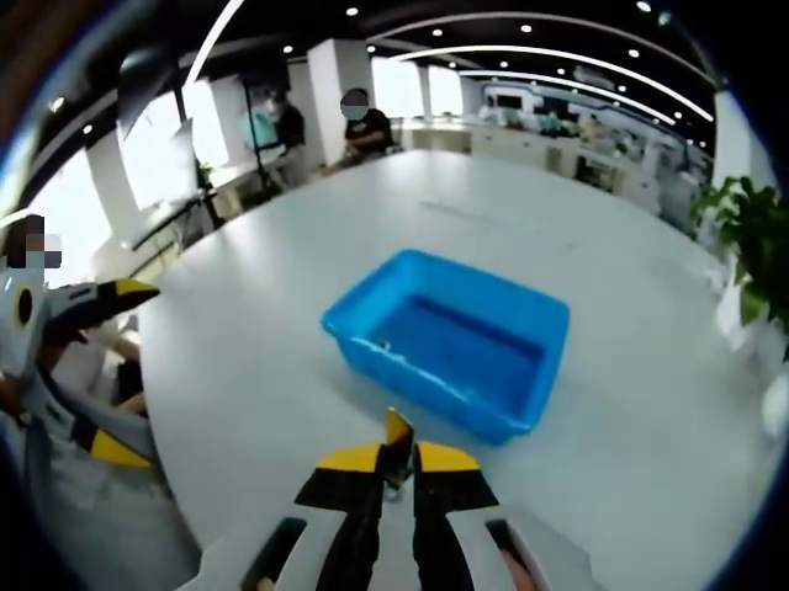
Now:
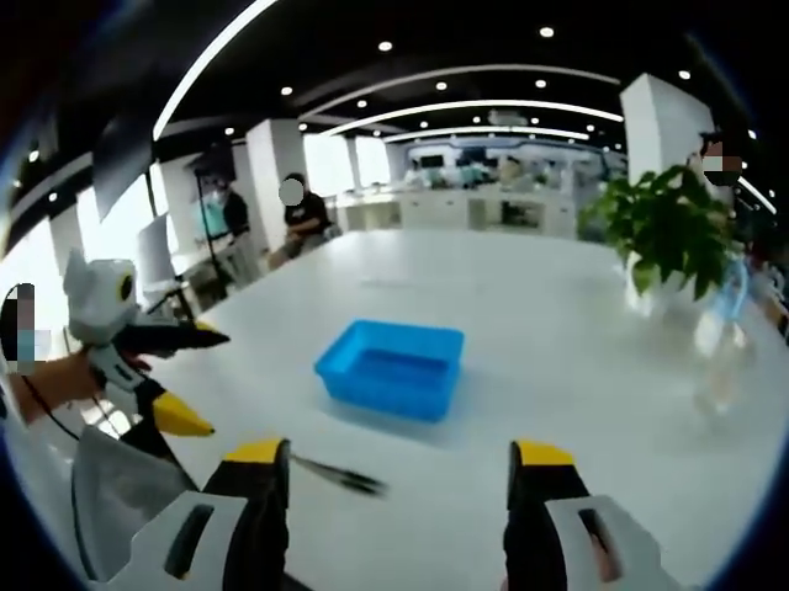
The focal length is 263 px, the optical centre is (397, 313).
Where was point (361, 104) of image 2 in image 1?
[437, 32]
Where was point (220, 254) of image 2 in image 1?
[268, 164]
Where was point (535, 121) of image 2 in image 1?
[622, 89]
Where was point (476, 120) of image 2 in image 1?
[560, 71]
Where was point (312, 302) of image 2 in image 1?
[355, 220]
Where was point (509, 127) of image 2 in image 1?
[594, 88]
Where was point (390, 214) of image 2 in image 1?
[460, 147]
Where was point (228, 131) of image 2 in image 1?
[287, 49]
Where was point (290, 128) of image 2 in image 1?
[356, 49]
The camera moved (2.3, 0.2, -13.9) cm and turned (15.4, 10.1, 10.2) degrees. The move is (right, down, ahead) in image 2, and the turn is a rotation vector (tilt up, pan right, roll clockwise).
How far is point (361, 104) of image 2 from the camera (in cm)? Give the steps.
Match in image 1: (437, 32)
Lens distortion: too large to triangulate
Estimated depth: about 316.7 cm
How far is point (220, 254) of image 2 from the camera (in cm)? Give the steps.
Match in image 1: (268, 164)
Lens distortion: too large to triangulate
Estimated depth: about 177.7 cm
